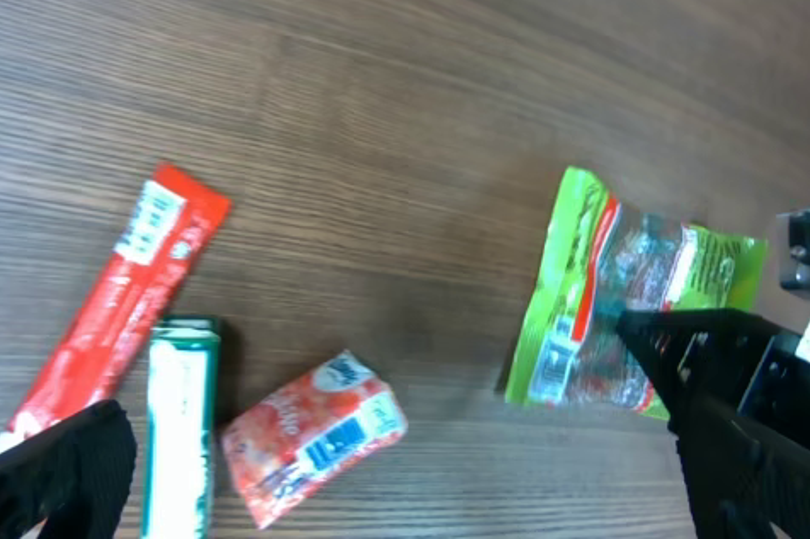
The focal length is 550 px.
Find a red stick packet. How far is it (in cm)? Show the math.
Location: (179, 213)
Edge pixels: (79, 312), (140, 349)
Apparent span = sqrt((140 - 79)^2 + (349 - 312)^2) = 71 px
True span: about 2.9 cm
Distance = focal length * true span / apparent span = 550 * 2.9 / 71 = 22.5 cm
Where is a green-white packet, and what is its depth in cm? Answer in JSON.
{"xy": [630, 259], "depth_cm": 35.9}
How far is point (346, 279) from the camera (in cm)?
28.2
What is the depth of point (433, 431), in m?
0.310
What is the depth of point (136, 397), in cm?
24.4
